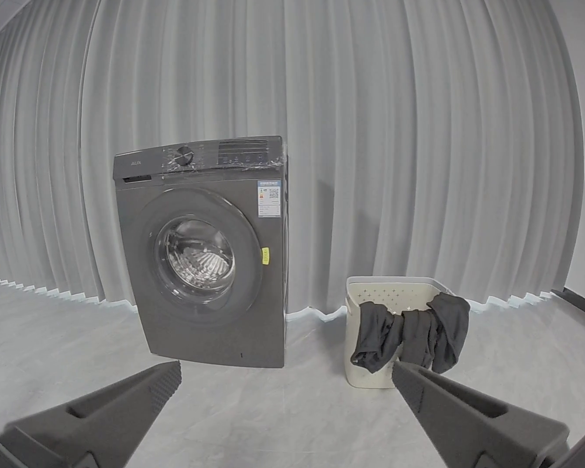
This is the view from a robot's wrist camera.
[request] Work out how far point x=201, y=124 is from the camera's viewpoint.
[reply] about 105.8 centimetres
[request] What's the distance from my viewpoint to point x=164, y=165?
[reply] about 64.6 centimetres
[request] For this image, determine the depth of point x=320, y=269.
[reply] about 120.2 centimetres
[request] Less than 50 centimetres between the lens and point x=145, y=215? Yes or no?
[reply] no
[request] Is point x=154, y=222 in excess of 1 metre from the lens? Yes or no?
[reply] no
